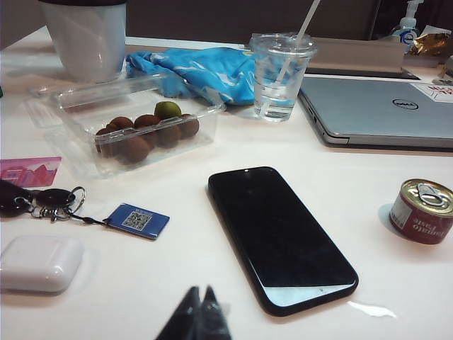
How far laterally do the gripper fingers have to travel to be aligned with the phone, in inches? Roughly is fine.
That's 2in to the right.
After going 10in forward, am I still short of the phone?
No.
